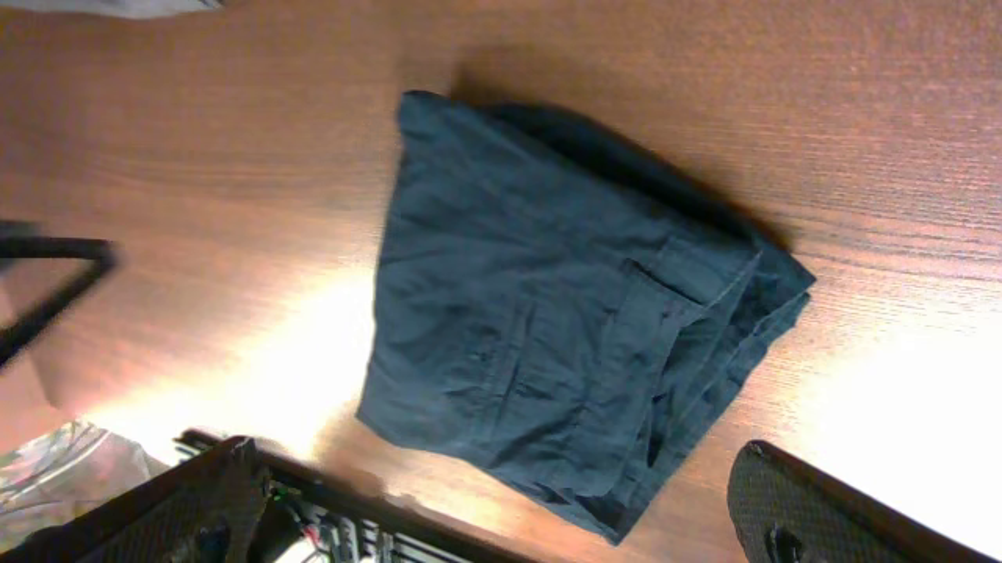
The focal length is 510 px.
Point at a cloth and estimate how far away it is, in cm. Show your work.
Pixel: (589, 299)
Endpoints: (384, 233), (736, 393)
Size in the image = √((736 - 384)² + (393 - 233)²) = 387 px
Actual size ≈ 26.2 cm
Distance = focal length × actual size / size in the image = 510 × 26.2 / 387 = 34.5 cm
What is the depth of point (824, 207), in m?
0.281
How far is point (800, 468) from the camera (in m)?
0.078
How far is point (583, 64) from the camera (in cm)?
31.1
